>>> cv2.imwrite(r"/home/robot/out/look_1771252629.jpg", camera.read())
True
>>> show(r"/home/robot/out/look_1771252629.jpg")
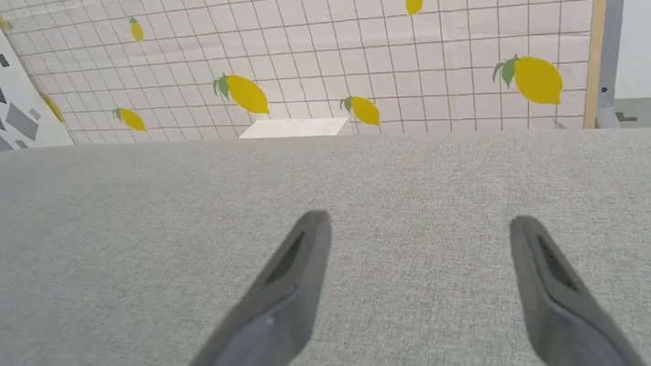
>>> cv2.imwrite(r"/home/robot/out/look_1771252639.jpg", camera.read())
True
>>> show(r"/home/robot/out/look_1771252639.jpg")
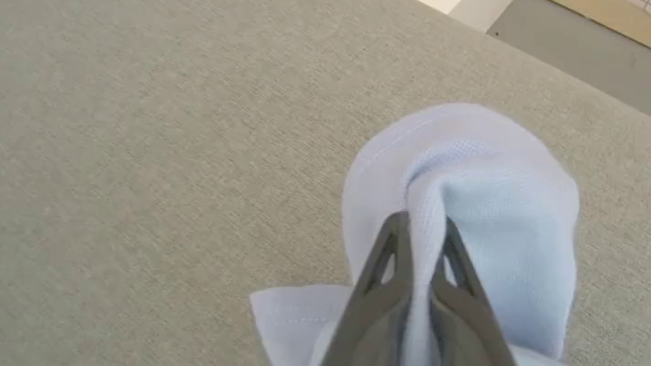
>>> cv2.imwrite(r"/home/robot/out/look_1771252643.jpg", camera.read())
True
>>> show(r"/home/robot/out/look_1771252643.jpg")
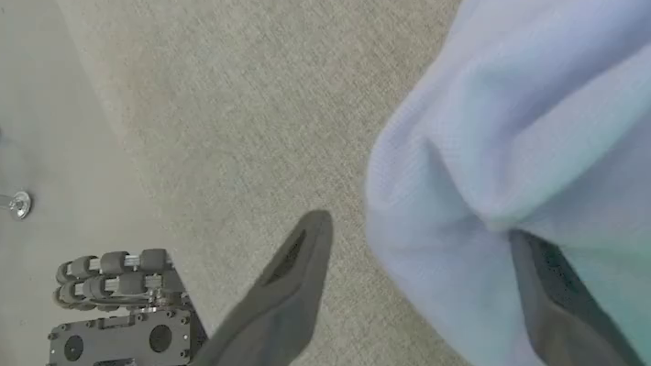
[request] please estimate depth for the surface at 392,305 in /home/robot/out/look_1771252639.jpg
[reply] Its depth is about 0.074 meters.
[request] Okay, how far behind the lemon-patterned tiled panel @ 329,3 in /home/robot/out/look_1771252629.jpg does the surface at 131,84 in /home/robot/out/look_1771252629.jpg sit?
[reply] It's 0.296 meters deeper.
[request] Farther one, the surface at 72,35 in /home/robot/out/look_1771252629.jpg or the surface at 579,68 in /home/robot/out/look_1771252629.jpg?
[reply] Probably the surface at 72,35 in /home/robot/out/look_1771252629.jpg.
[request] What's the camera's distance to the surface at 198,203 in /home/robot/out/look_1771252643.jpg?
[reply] The depth is 0.174 meters.
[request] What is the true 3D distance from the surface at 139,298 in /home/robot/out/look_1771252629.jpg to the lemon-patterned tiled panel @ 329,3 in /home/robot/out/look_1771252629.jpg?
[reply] Around 0.689 meters, point to point.
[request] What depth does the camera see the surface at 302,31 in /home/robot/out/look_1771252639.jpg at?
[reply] Estimated at 0.330 meters.
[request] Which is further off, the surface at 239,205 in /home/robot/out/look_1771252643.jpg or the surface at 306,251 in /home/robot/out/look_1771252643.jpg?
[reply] It would be the surface at 239,205 in /home/robot/out/look_1771252643.jpg.
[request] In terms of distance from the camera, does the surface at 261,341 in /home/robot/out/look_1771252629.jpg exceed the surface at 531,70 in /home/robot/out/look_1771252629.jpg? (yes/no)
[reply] No.
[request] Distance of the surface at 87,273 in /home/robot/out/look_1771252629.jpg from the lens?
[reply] It's about 0.271 meters away.
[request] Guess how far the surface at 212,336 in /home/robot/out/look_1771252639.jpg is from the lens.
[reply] That's 0.239 meters.
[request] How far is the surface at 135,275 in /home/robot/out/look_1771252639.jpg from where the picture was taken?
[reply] Close to 0.262 meters.
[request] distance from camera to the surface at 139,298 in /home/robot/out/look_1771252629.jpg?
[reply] The camera is 0.239 meters from the surface at 139,298 in /home/robot/out/look_1771252629.jpg.
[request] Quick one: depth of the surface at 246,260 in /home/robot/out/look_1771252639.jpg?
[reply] Somewhere near 0.253 meters.
